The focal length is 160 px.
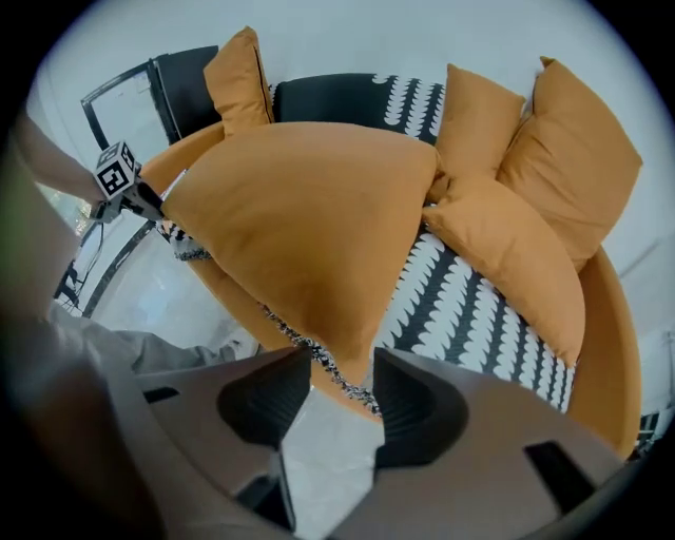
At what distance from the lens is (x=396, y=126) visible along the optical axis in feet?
1.092

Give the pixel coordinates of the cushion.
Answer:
(306,222)
